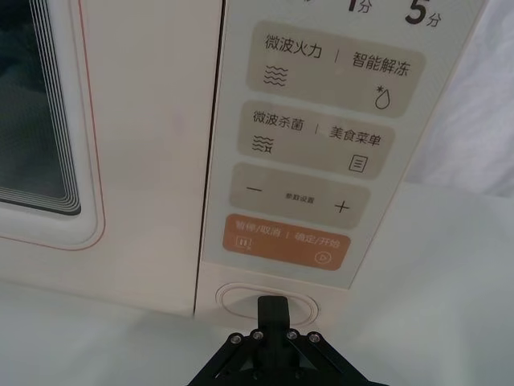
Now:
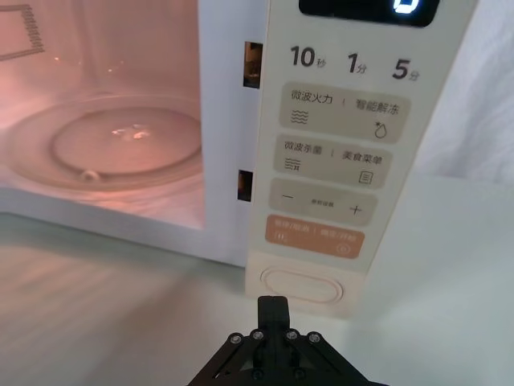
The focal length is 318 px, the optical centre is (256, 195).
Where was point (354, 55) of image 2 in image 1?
out of view
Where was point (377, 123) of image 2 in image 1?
[379, 88]
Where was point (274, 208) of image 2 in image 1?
[236, 205]
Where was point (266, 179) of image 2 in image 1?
[226, 165]
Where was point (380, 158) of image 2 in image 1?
[378, 138]
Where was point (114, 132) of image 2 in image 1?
hidden
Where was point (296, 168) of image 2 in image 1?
[268, 150]
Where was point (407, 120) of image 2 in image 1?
[418, 84]
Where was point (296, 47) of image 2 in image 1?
out of view
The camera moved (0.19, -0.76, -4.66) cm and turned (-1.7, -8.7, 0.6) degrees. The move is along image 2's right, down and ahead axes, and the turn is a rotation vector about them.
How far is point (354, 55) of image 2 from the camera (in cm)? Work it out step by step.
Match in image 1: out of view, so can't triangulate
Depth by eye ≈ 13.5 cm
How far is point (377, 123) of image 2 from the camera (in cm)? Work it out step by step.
Match in image 1: (379, 88)
Lens distortion: small
Corrected for the turn = (379, 88) rotated by (1.7, 8.7, -0.6) degrees = (439, 67)
Shift in x = 439 − 377 = 62 px
Pixels from centre = 439 − 256 = 183 px
Depth = (focal length × move right − pixels from centre × move ahead) / shift = (318 × 0.19 − 183 × (-4.66)) / 62 = (60.42 − (-852.78)) / 62 = 913.2 / 62 = 14.7 cm
